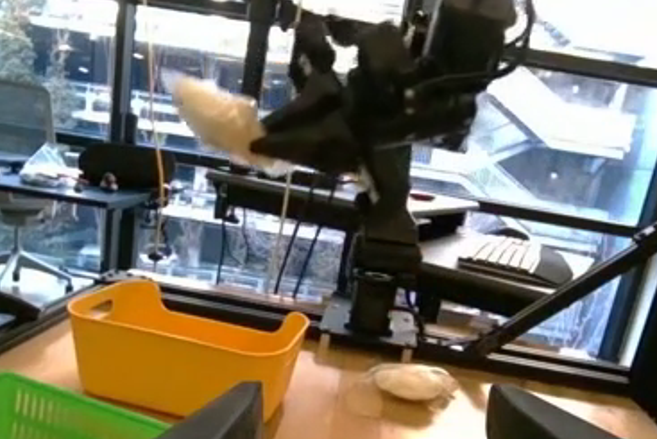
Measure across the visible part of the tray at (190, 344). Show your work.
Real size ≈ 19.2 cm
Edge pixels: (73, 329), (291, 377)
Apparent size = √((291 - 73)² + (377 - 329)²) = 223 px
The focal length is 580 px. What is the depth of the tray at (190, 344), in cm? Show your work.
Distance from the camera = focal length × real size / apparent size = 580 × 19.2 / 223 = 49.9 cm
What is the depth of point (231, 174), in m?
1.273
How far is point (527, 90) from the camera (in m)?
2.787
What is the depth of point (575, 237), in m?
2.973
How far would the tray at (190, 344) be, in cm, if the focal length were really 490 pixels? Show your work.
Distance from the camera = focal length × real size / apparent size = 490 × 19.2 / 223 = 42.2 cm
